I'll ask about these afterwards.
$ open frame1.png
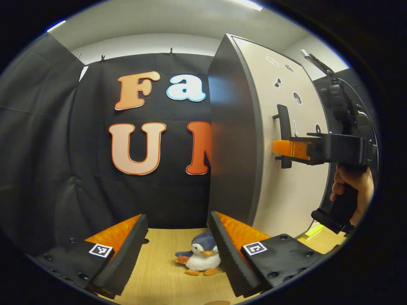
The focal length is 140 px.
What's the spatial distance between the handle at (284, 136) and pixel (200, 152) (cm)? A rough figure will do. 46 cm
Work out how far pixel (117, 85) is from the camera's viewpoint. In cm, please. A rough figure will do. 59 cm
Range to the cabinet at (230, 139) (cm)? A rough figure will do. 38 cm
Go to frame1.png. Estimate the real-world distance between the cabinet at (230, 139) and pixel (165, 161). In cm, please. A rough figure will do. 36 cm
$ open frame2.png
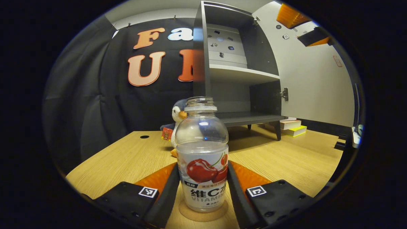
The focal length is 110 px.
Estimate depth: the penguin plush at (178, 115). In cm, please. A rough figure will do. 33 cm
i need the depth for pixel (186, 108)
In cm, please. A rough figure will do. 12 cm
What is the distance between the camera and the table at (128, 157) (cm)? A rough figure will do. 29 cm
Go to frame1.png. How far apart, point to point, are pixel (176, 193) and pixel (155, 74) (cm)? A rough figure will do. 78 cm
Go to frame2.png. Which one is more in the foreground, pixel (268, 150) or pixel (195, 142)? pixel (195, 142)
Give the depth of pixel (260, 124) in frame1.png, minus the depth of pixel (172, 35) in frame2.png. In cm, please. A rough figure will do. -37 cm
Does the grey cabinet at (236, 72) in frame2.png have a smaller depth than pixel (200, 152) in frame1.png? yes
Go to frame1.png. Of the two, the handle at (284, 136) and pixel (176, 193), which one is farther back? pixel (176, 193)
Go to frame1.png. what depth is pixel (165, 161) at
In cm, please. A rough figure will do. 62 cm
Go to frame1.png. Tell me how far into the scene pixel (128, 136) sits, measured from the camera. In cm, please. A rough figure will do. 59 cm
